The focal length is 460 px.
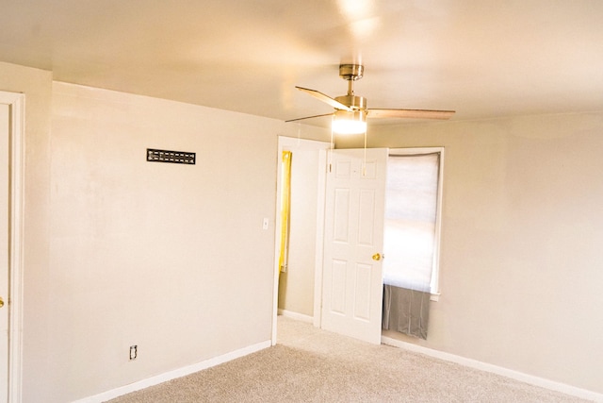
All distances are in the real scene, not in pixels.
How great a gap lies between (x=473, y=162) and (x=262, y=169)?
6.72ft

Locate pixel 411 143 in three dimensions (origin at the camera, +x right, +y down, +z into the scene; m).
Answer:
(1.15, -0.60, 4.88)

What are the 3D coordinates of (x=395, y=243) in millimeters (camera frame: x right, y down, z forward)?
(996, 440, 4930)

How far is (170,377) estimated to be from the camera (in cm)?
396

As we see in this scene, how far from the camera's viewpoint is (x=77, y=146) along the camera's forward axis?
10.9 ft

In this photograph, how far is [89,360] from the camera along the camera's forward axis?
11.4ft

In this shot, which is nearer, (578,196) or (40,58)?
(40,58)

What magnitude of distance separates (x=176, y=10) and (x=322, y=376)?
10.9ft

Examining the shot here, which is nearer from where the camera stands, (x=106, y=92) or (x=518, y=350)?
(x=106, y=92)

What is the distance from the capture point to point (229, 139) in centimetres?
433

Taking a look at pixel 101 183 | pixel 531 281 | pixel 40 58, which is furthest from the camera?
pixel 531 281

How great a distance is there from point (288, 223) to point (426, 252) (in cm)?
193

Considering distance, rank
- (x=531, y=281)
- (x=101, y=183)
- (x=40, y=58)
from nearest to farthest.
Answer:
1. (x=40, y=58)
2. (x=101, y=183)
3. (x=531, y=281)

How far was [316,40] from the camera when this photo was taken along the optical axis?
6.95 ft

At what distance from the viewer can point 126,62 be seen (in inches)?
105

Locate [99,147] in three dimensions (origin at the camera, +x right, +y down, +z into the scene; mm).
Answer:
(-1502, -399, 3449)

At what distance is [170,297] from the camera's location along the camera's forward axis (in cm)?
395

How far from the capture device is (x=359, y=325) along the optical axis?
5098 millimetres

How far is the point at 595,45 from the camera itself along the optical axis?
2084mm

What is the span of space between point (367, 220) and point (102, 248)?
2.71m

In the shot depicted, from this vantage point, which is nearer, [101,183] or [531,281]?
[101,183]

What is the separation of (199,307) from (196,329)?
0.20m

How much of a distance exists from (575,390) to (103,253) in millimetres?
3975
